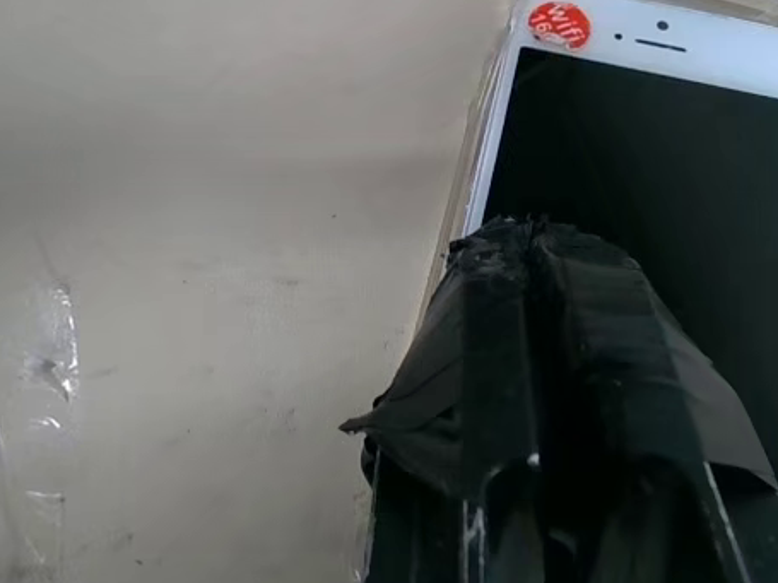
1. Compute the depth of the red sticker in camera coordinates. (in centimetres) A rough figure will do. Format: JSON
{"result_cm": 12}
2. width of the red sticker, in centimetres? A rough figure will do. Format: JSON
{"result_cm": 1}
